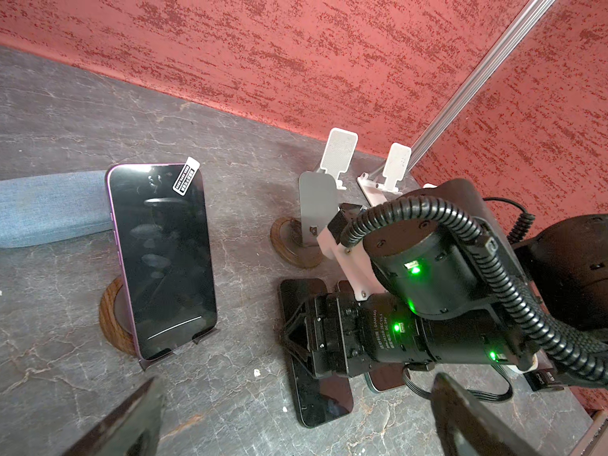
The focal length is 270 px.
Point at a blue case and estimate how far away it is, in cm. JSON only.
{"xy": [35, 209], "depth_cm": 25.0}
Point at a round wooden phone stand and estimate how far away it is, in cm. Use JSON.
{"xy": [111, 318], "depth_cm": 24.3}
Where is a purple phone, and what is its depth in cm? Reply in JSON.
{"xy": [163, 255], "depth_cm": 21.6}
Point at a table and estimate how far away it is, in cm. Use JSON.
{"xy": [23, 123], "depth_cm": 33.3}
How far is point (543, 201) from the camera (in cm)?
63.4
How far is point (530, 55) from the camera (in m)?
0.663
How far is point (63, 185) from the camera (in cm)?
27.1
